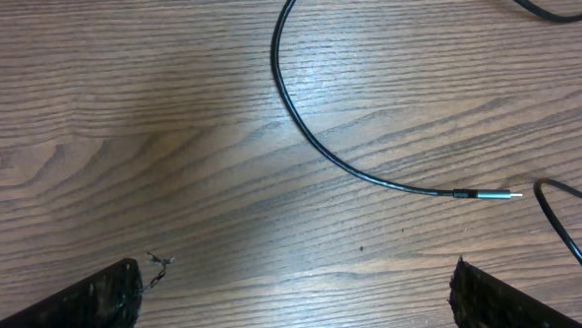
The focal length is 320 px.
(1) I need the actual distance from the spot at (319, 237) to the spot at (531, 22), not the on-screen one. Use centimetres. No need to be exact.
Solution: 24 centimetres
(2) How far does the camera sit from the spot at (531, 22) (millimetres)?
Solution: 241 millimetres
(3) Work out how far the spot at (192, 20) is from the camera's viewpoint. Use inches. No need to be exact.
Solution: 9 inches
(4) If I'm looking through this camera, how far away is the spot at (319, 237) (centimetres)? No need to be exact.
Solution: 25 centimetres
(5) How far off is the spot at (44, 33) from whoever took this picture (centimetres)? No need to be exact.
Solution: 21 centimetres
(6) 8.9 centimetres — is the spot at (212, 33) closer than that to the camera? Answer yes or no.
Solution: no
